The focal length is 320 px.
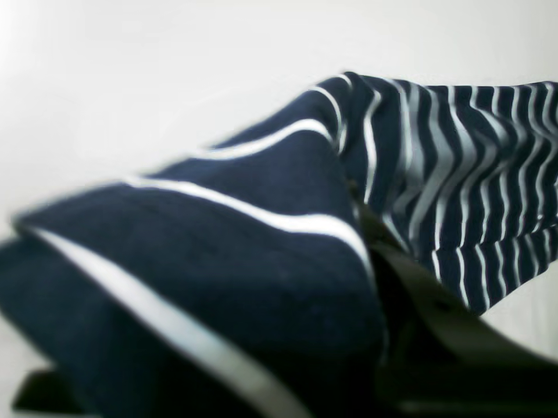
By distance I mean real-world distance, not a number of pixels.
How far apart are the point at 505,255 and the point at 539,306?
127 millimetres

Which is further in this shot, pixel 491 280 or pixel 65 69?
pixel 491 280

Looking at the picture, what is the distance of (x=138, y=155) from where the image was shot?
0.150m

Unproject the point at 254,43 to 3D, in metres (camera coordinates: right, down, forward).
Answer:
(-0.012, -0.088, 0.170)

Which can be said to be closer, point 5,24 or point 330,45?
point 5,24

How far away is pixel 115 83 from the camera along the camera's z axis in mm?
145

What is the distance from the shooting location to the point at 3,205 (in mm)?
133

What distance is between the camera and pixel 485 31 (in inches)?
10.24

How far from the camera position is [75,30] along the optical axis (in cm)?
13.9

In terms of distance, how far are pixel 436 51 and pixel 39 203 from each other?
26.4cm

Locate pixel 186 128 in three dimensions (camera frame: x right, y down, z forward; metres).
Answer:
(-0.043, -0.039, 0.158)

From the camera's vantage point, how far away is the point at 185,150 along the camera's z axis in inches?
6.16

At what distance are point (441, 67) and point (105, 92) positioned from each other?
0.228 metres

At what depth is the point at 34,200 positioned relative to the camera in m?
0.135

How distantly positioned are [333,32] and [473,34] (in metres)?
0.151

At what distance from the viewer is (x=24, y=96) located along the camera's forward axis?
0.133 meters
